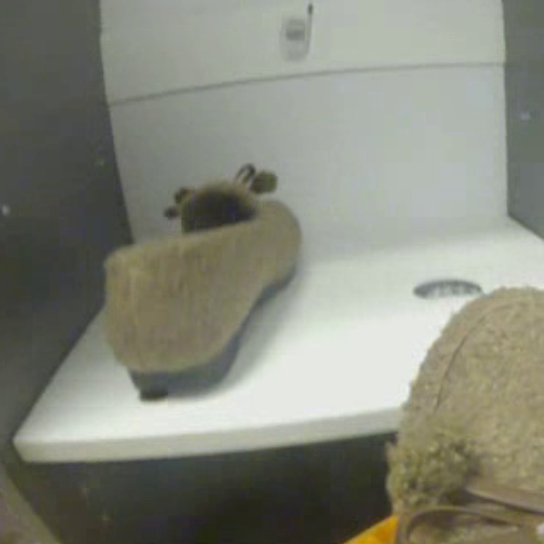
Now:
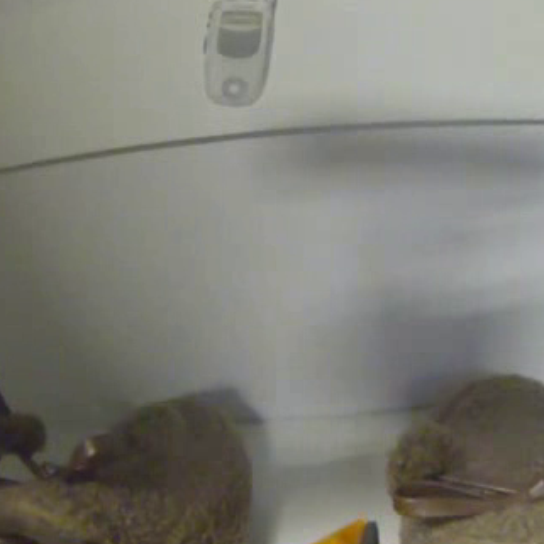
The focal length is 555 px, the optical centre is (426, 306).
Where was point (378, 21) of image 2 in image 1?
[357, 25]
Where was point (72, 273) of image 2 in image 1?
[201, 148]
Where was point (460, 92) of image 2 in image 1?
[395, 55]
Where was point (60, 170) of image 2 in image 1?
[202, 93]
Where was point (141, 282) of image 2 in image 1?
[241, 150]
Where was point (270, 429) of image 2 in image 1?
[304, 238]
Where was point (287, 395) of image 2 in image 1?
[314, 216]
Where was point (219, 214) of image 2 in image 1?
[285, 114]
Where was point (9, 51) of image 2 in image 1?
[175, 34]
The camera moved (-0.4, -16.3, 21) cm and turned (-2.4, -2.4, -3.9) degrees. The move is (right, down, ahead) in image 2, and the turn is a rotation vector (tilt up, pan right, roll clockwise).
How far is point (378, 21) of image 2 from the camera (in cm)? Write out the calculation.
In image 1: (357, 25)
Lens distortion: too large to triangulate
Depth ≈ 17.4 cm
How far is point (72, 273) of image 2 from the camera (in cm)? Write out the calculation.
In image 1: (201, 148)
Lens distortion: too large to triangulate
Depth ≈ 20.5 cm
